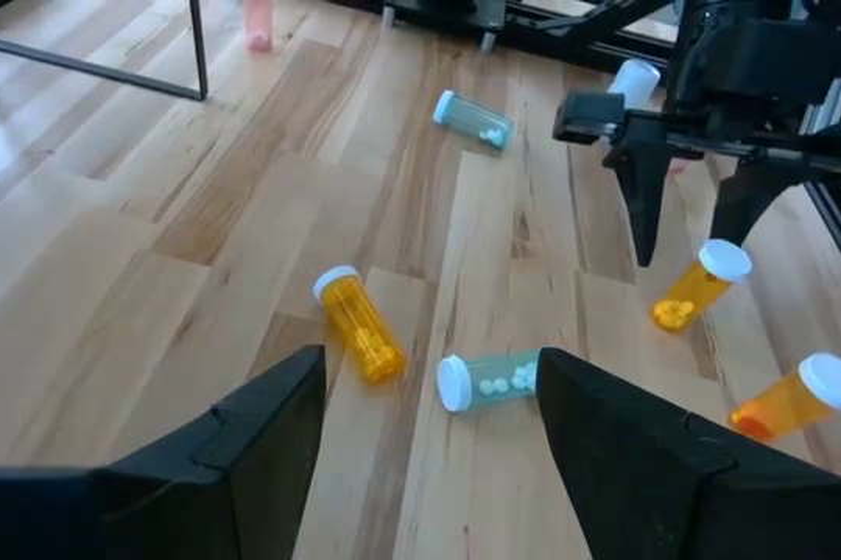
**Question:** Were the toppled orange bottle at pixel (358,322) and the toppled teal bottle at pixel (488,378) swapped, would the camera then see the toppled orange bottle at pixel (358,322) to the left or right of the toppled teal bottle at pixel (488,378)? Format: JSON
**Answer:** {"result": "right"}

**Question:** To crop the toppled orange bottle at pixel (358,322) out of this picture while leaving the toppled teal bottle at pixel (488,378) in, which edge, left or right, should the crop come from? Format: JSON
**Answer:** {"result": "left"}

